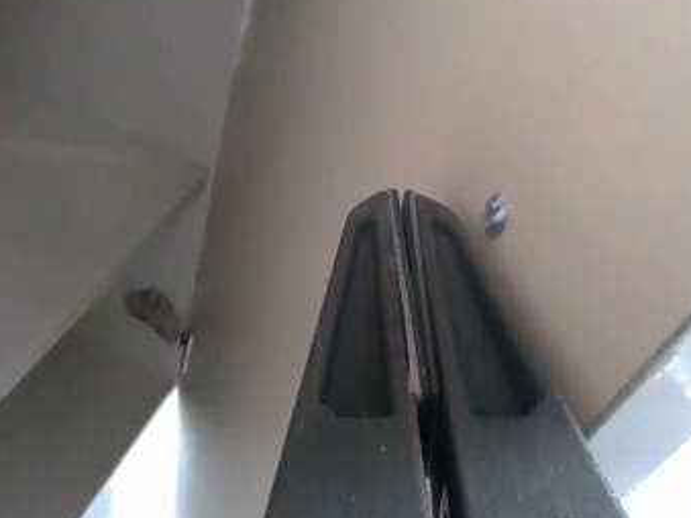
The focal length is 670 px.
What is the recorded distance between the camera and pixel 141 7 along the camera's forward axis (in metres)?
0.464

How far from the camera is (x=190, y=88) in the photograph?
494 mm

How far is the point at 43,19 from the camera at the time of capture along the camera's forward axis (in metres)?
0.477

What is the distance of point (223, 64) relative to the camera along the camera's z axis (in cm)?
47.8
